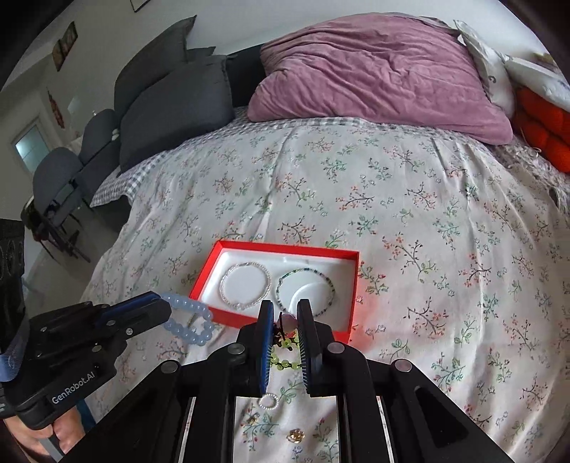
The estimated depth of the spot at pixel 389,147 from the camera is 0.354 m.
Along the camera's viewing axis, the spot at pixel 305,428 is 0.171 m out.
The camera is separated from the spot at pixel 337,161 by 0.363 m.
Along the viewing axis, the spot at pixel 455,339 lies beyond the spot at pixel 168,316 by 0.037 m.
